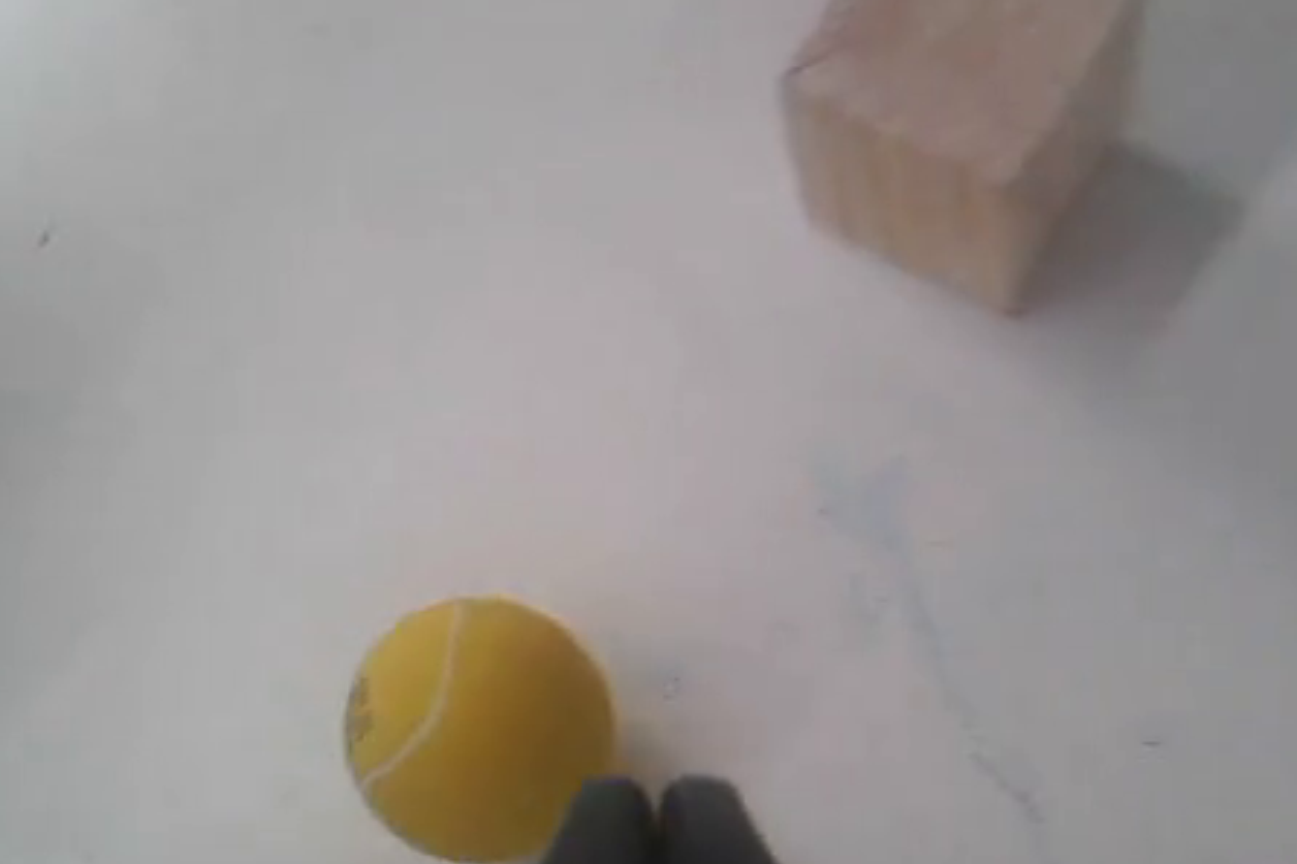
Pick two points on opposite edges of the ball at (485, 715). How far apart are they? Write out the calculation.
Actual span ~ 5.6 cm
Endpoints: (390, 830), (559, 627)
Span in the image = sqrt((559 - 390)**2 + (830 - 627)**2) = 264 px
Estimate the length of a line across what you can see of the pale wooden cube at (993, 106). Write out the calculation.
Actual span ~ 7.7 cm
Endpoints: (823, 18), (1097, 160)
Span in the image = sqrt((1097 - 823)**2 + (160 - 18)**2) = 309 px
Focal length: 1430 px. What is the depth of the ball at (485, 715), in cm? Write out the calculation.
Depth = focal length * actual span / span in the image = 1430 * 5.6 / 264 = 30.3 cm
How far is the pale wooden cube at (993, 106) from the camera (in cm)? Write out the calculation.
Depth = focal length * actual span / span in the image = 1430 * 7.7 / 309 = 35.6 cm
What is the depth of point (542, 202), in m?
0.420
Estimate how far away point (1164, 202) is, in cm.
38.5
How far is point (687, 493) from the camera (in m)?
0.376
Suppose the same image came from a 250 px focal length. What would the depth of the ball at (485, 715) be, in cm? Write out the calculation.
Depth = focal length * actual span / span in the image = 250 * 5.6 / 264 = 5.3 cm
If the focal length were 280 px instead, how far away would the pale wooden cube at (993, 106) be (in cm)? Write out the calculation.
Depth = focal length * actual span / span in the image = 280 * 7.7 / 309 = 7.0 cm
